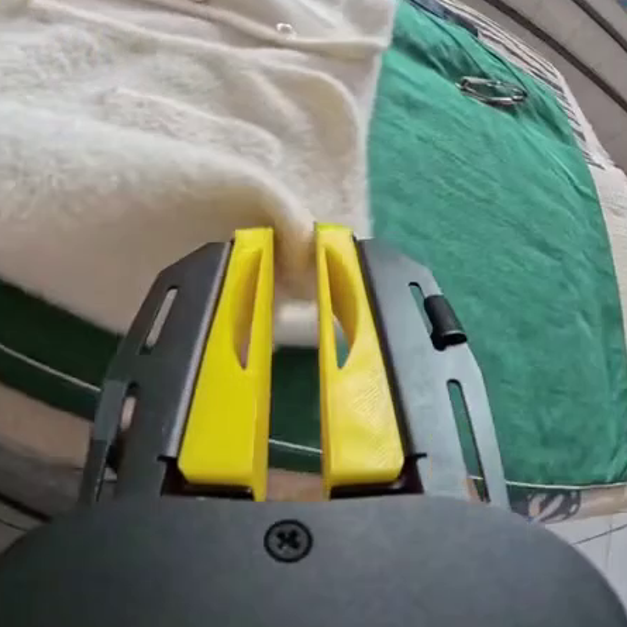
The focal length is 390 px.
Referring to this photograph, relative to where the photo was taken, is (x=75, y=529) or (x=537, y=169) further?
(x=537, y=169)

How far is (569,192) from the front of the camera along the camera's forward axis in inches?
21.04

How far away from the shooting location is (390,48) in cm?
49.0

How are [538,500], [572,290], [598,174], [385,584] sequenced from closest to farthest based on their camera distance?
[385,584] < [538,500] < [572,290] < [598,174]

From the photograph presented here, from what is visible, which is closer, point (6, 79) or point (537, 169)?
point (6, 79)

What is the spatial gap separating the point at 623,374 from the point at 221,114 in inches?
23.08

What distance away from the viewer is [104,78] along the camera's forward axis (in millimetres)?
277

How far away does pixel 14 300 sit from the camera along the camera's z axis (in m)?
0.21

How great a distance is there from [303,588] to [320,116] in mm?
341

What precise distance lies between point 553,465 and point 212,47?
538 millimetres

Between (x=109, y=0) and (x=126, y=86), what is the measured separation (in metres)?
0.15

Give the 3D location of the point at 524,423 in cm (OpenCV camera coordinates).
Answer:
(20.5, 11.4, 35.6)

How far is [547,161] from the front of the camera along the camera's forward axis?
542 millimetres

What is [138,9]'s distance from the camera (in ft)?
1.04

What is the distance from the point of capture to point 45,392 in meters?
0.21

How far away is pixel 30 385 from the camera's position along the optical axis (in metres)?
0.21

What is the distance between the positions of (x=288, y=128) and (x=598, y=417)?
0.47 meters

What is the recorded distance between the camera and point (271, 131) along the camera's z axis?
31.2cm

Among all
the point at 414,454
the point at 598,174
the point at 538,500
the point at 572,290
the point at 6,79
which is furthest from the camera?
the point at 598,174

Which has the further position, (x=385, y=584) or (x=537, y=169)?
(x=537, y=169)

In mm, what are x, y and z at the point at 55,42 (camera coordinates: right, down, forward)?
(-247, -244, 264)

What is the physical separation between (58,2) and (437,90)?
1.646 feet

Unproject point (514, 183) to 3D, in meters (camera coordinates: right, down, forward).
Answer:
(0.278, -0.167, 0.480)
